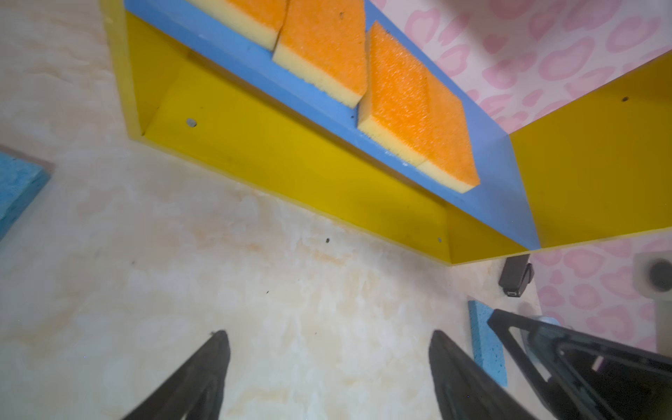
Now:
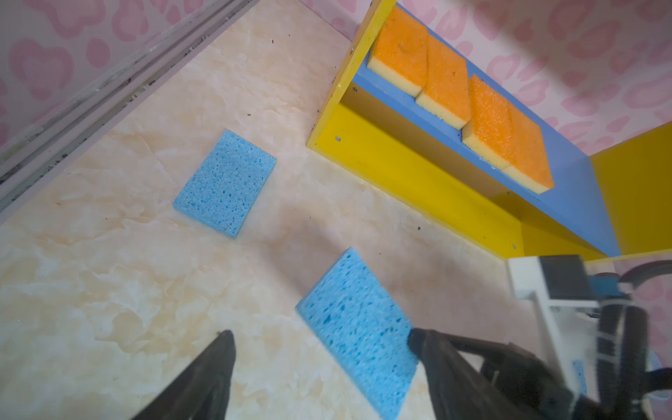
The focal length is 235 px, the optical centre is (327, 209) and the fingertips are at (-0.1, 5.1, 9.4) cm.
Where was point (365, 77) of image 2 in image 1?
[154, 5]
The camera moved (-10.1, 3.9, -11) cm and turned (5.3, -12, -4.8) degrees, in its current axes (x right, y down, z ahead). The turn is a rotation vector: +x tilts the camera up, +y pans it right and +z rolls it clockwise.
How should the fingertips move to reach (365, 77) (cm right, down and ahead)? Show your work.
Same point in image 1: (154, 5)
Lens distortion: small
Corrected for the turn = (154, 5) rotated by (-5.3, 12, 4.8) degrees = (242, 50)
Shift in x = 242 - 365 = -123 px
Pixels from centre = 242 - 327 = -85 px
Depth = (focal length * move right - pixels from centre * move ahead) / shift = (235 * (-10.1) - (-85) * (-11)) / (-123) = (-2373.5 - 935) / (-123) = -3308.5 / (-123) = 26.9 cm
Right of the camera: about 4.4 cm
Down from the camera: about -14.2 cm
From the fingertips = (right, down, depth) - fingertips = (4.4, -14.2, 26.9) - (-0.1, 5.1, 9.4) = (4.5, -19.3, 17.5) cm
Between the fingers? no
